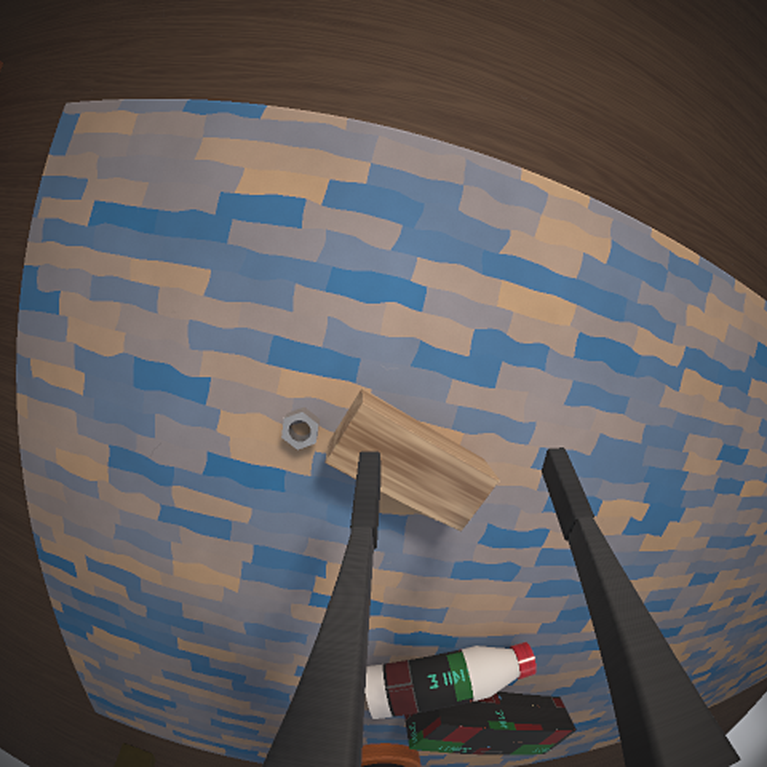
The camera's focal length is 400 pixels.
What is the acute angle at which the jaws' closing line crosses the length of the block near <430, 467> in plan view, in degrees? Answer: 33 deg
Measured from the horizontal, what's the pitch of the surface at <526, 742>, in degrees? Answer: 0 deg
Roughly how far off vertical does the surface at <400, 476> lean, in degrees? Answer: 90 deg
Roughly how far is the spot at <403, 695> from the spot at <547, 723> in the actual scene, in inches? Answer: 6.8 inches
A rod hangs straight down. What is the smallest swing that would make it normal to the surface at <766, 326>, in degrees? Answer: 0 deg
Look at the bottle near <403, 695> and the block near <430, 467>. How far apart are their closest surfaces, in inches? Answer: 5.1 inches
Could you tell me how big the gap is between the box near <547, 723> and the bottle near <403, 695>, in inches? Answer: 0.2 inches
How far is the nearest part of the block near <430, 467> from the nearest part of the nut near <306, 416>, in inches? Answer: 0.3 inches
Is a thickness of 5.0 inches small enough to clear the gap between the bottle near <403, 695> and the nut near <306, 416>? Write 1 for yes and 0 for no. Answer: 1
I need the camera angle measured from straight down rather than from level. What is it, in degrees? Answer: 13 deg
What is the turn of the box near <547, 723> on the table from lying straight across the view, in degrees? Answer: 29 deg
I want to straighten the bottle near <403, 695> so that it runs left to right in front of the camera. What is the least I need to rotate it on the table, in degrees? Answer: 9 deg
